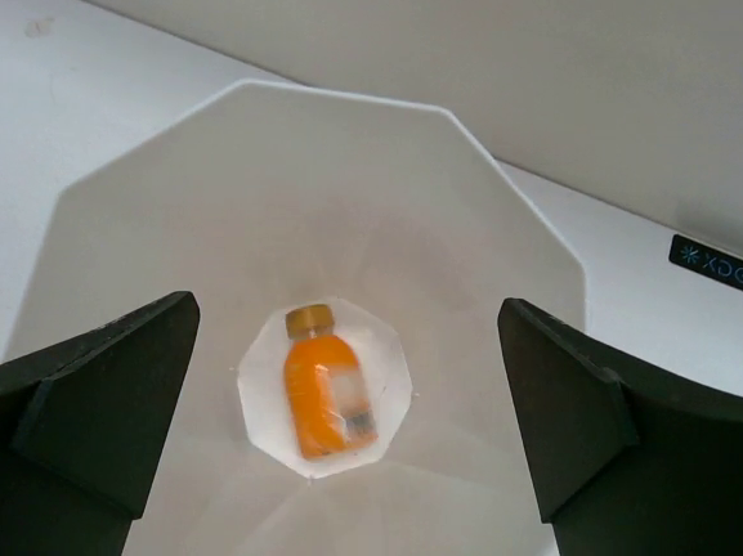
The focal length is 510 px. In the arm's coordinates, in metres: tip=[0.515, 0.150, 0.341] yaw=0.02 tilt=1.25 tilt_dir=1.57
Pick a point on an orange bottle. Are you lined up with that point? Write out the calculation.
Orange bottle: at (326, 389)
Going straight down, the gripper lands at: (343, 399)
Offset right in the image ≈ -0.014 m
Offset up in the image ≈ 0.007 m
Image right, in the arm's axes = (cos(yaw), sin(yaw)) = (cos(0.02), sin(0.02)) = (1.000, 0.020)
Image up, in the arm's axes = (-sin(yaw), cos(yaw)) = (-0.020, 1.000)
Move = offset right × image right + offset up × image up = -0.014 × (1.000, 0.020) + 0.007 × (-0.020, 1.000) = (-0.014, 0.007) m
Goal = tip + move = (0.515, 0.150) + (-0.014, 0.007) = (0.501, 0.157) m
Distance to move = √((-0.014)² + 0.007²) = 0.016 m
Lined up (within 0.02 m)? 0.016 < 0.02, so yes
